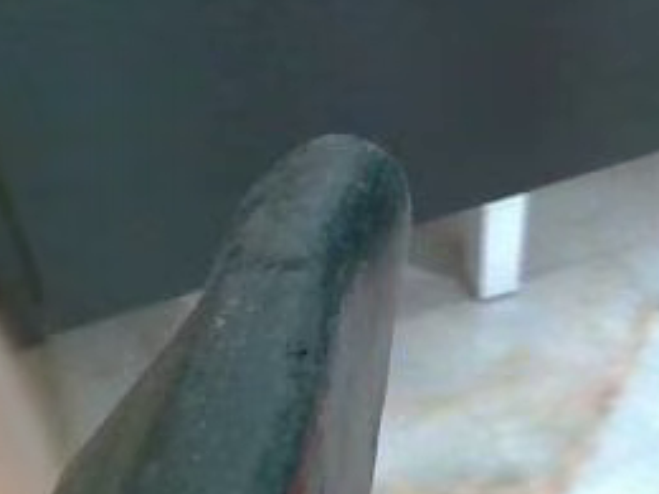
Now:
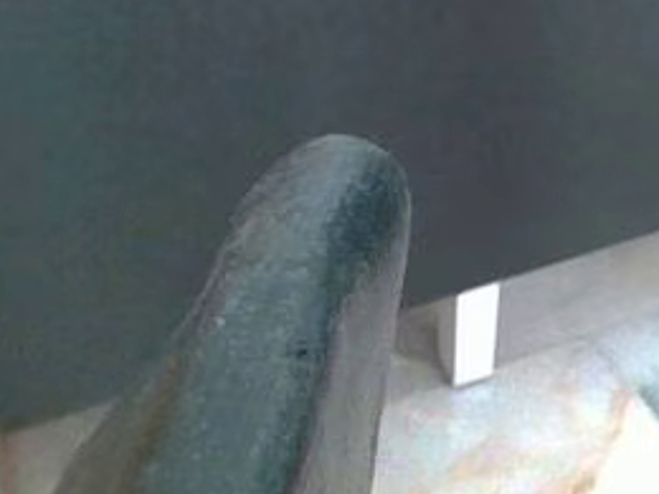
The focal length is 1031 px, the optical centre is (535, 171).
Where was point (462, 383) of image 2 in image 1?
[488, 296]
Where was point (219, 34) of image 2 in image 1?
out of view
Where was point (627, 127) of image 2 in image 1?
[656, 38]
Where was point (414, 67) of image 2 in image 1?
out of view
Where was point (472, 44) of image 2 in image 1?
out of view
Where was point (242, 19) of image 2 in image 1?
out of view
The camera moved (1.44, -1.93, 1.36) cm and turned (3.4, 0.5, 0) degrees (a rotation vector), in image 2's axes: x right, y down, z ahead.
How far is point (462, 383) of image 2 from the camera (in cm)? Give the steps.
Same point in image 1: (488, 296)
Lens distortion: small
With the camera's turn undone = (488, 296) rotated by (-3.4, -0.5, 0) degrees = (479, 359)
Disparity in y = 359 - 383 = -24 px
Pixels from centre = 359 - 171 = 188 px
Depth = (focal length × move down - pixels from centre × move ahead) / disparity = (1031 × (-1.93) - 188 × 1.36) / (-24) = (-1989.83 - 255.68) / (-24) = -2245.51 / (-24) = 93.6 cm
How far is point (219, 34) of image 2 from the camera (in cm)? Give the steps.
Same point in image 1: out of view, so can't triangulate
Depth by eye ≈ 49.7 cm
